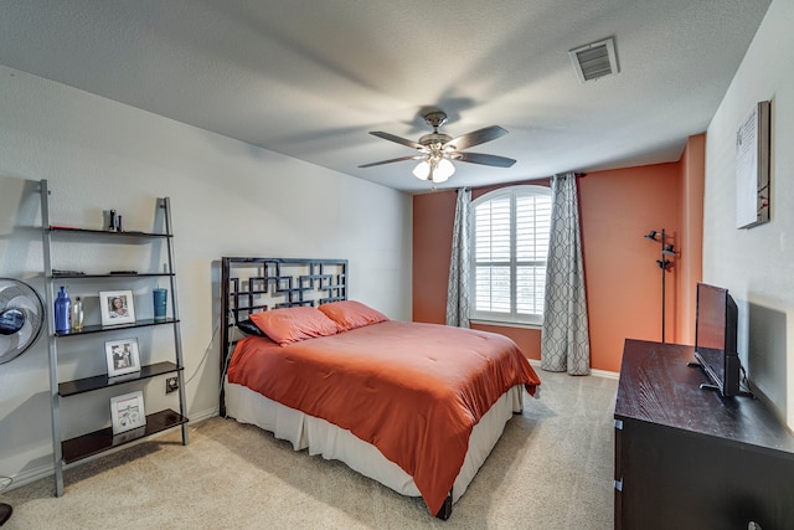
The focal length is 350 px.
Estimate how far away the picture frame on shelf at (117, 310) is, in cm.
252.1
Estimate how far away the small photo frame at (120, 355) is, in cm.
254.3
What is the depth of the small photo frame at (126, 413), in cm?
252.5
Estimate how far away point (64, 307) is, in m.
2.211
